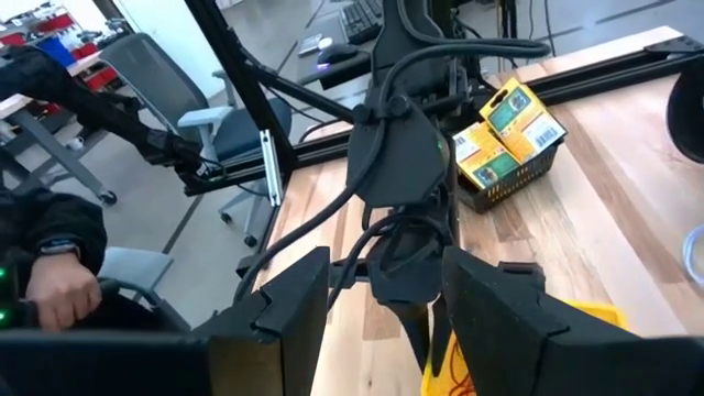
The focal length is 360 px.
<question>What's the distance from my viewpoint to the spot at pixel x=332, y=46? In centimeters, please. Just the number.</question>
<answer>102.1</answer>
<question>What's the distance from my viewpoint to the spot at pixel x=281, y=55? In centimeters, please. Just the number.</question>
<answer>374.2</answer>
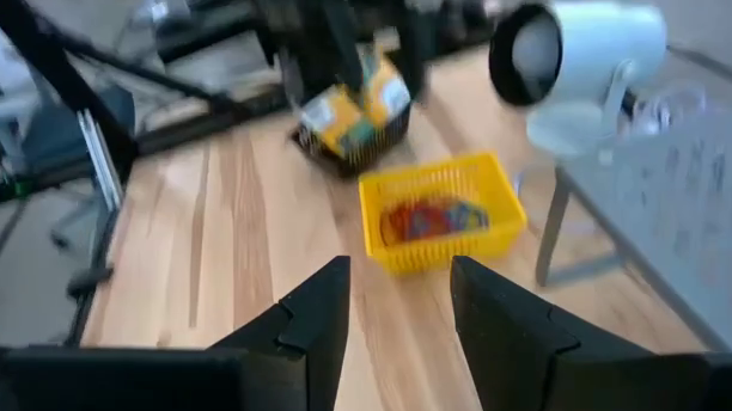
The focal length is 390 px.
<question>What's the distance from my viewpoint to the spot at pixel x=638, y=55? In centimeters, please. Just the number.</question>
<answer>38.9</answer>
<question>What's the distance from my viewpoint to the spot at pixel x=581, y=259? In centimeters, please. Just the number.</question>
<answer>38.2</answer>
